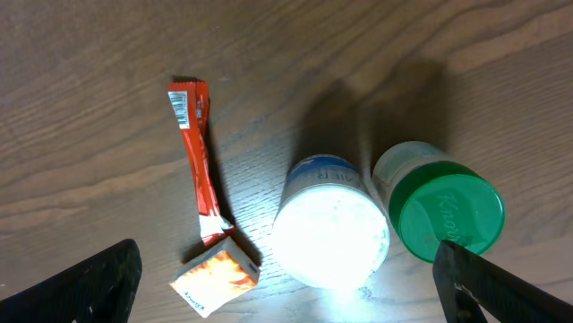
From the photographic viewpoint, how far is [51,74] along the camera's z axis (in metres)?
0.26

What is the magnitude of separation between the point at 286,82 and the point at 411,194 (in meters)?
0.14

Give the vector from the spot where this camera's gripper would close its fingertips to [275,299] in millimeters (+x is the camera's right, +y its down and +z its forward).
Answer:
(-9, 117, 223)

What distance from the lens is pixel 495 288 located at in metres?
0.07

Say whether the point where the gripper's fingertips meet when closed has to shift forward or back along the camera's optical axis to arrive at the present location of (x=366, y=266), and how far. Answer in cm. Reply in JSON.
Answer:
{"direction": "forward", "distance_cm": 10.0}

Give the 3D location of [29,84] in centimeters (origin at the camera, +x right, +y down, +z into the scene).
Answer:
(-23.6, -7.0, 26.7)

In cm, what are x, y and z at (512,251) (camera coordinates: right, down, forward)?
(22.1, 8.8, 27.8)

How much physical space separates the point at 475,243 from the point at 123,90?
0.991 ft

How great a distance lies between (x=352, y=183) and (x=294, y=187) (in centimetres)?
4.2

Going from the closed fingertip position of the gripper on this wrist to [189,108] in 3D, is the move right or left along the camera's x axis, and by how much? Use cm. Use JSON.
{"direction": "left", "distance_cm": 8.1}

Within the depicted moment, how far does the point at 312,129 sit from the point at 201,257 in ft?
0.54

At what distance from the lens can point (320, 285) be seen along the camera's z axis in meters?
0.20

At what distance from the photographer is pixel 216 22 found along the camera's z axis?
0.24 m

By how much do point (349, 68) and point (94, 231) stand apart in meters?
0.31

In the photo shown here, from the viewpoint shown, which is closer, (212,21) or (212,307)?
(212,21)

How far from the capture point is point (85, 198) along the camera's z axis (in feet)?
0.98

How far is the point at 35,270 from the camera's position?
1.094ft

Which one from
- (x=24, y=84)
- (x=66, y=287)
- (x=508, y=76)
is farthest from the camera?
(x=24, y=84)

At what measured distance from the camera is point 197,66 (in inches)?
9.85

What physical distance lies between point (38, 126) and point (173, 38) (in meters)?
0.16

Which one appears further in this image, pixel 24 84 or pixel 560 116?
pixel 24 84

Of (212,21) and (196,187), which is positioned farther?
(196,187)

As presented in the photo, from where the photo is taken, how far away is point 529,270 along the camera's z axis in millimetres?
282

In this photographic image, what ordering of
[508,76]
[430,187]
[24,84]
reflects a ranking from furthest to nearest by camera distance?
[24,84]
[508,76]
[430,187]

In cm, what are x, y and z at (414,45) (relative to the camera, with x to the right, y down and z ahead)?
(10.4, -9.2, 23.1)

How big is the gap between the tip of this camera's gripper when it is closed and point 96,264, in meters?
0.05

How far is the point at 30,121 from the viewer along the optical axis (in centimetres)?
27.8
